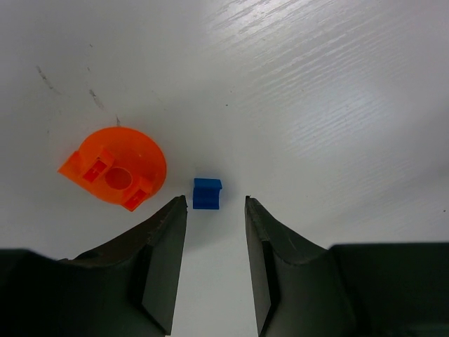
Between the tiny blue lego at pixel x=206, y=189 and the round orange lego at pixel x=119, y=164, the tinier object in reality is the tiny blue lego.
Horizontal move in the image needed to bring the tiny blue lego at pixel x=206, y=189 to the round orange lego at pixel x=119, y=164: left.
